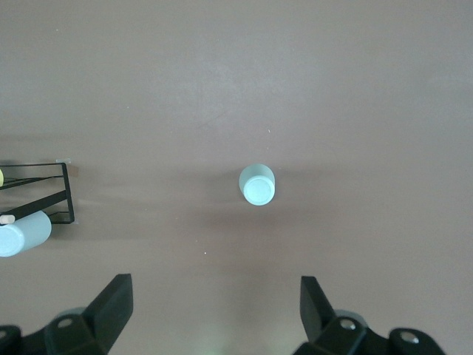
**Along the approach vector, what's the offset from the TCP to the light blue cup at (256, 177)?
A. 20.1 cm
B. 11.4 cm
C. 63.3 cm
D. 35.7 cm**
D

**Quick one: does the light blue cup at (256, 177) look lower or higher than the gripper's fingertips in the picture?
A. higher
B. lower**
A

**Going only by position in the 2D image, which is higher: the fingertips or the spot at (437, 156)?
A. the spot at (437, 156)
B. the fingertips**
A

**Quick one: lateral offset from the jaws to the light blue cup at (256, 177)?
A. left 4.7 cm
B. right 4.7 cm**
B

